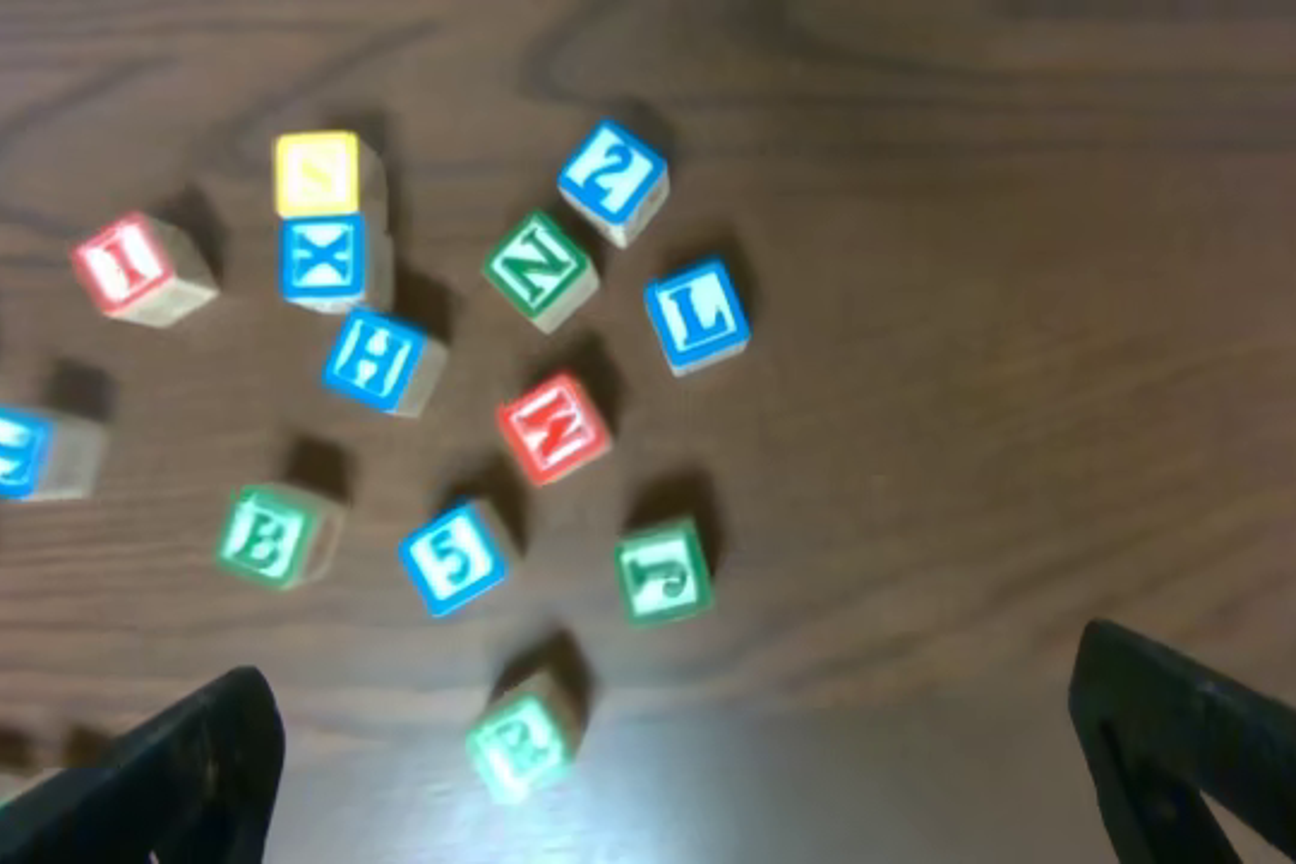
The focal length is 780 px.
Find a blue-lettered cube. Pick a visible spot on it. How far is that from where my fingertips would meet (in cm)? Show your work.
Where the fingertips would meet: pixel (648, 714), depth ≈ 9.5 cm
Blue-lettered cube: pixel (382, 370), depth ≈ 28.0 cm
Ahead = object depth − fingertip depth = 28.0 − 9.5 = 18.5 cm
Right of the fingertips ≈ -9.6 cm
Down from the fingertips ≈ -5.5 cm
Straight-line distance = √(ahead² + right² + down²) = √(18.5² + (-9.6)² + (-5.5)²) = 21.6 cm
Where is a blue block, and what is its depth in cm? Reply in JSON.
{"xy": [10, 435], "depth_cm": 28.6}
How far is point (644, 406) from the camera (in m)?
0.306
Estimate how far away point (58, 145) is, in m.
0.320
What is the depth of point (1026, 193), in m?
0.301
